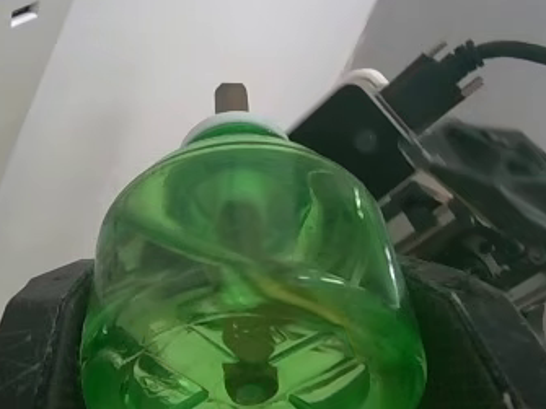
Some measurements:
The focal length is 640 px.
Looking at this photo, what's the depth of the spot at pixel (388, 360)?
7.6 cm from the camera.

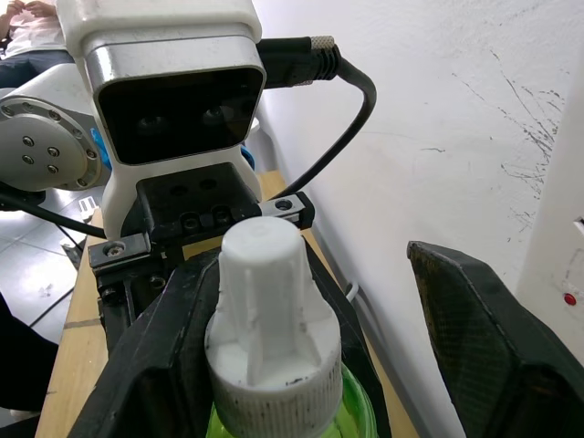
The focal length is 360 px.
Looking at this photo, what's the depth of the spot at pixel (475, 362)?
7.0 cm from the camera.

